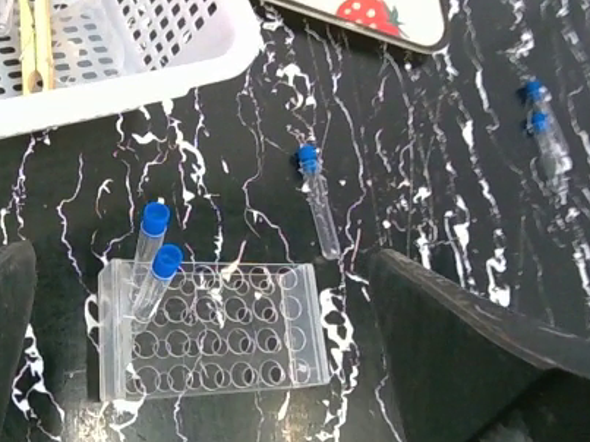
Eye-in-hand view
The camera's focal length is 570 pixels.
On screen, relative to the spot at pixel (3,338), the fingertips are higher.
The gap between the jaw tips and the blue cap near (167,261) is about 5.2 inches.
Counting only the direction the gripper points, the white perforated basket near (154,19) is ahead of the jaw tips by 9.9 inches.
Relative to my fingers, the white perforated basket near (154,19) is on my left.
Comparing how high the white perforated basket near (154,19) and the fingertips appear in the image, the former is higher.
